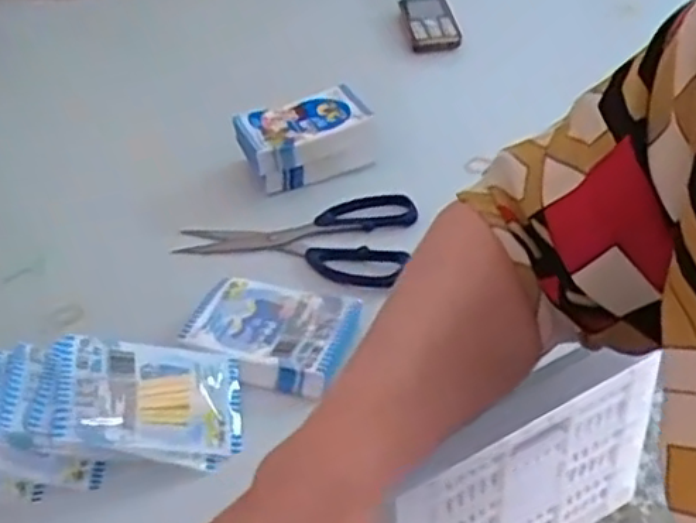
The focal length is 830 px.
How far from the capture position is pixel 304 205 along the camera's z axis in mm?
743

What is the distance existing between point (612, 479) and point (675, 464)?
3.265ft

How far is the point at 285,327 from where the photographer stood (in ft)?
1.80

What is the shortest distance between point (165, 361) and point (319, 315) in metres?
0.11

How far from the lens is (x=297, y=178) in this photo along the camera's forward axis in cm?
72.0

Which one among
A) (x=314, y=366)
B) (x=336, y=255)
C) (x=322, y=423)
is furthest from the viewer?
(x=336, y=255)

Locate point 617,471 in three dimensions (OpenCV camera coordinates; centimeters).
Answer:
(37.9, 29.4, 117.0)

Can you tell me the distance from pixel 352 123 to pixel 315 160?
1.92 inches

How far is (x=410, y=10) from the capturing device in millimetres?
1017

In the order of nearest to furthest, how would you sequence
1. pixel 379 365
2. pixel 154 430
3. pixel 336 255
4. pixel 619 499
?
pixel 379 365
pixel 154 430
pixel 336 255
pixel 619 499

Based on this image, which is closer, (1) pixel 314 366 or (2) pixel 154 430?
(2) pixel 154 430

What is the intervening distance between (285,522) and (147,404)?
10.70 inches

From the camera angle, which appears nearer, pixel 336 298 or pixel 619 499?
pixel 336 298

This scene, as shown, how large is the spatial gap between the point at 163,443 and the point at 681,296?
0.30 meters

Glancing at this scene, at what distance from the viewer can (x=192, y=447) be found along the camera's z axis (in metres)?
0.48

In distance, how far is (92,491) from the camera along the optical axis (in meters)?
0.47

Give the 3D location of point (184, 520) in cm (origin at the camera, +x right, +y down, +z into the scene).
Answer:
(-9.3, 14.8, 48.0)

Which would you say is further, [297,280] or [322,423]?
[297,280]

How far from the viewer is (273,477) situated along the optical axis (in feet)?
0.79

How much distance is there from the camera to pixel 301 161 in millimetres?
702

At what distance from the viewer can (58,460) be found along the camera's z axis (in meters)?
0.47

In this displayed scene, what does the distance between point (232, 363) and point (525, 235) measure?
0.23 m

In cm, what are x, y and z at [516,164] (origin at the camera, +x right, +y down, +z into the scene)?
(7.6, -4.4, 37.7)
